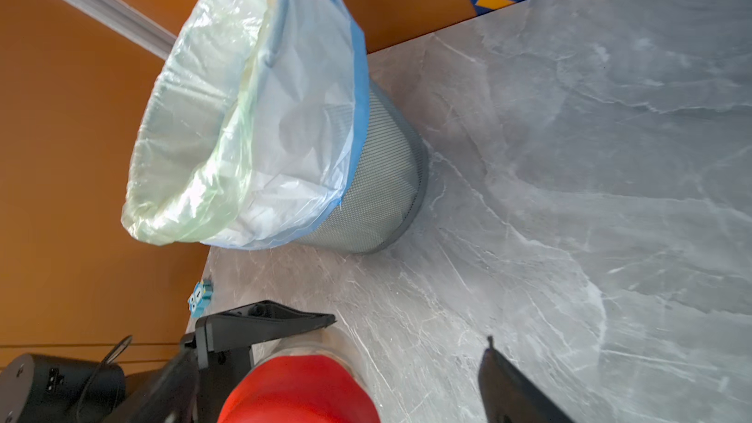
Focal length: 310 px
[INFO] gripper-frame up/down to the bag-lined bin at pixel x=269, y=110: Up: 3.8 centimetres
[INFO] planar end effector move to the lid at pixel x=297, y=413: Left: 1.4 centimetres, down: 2.2 centimetres
[INFO] TCP advance needed to reach the bag-lined bin at pixel x=269, y=110: 14.7 centimetres
[INFO] the lid at pixel x=297, y=413 distance from viewpoint: 10.5 centimetres
[INFO] the bag-lined bin at pixel x=269, y=110 offset from gripper (L/R): Left: 4.8 centimetres
